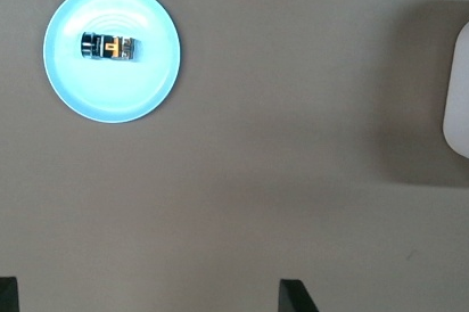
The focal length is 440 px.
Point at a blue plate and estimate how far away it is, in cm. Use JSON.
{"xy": [114, 80], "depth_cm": 61.5}
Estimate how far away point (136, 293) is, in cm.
67.6
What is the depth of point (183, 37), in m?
0.607
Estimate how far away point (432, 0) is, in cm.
58.7
